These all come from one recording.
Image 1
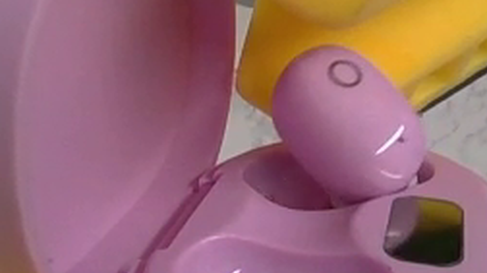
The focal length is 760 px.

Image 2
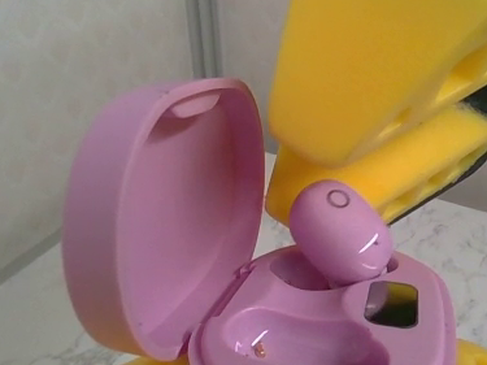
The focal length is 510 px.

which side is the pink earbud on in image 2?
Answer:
right
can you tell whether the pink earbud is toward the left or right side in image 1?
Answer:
right
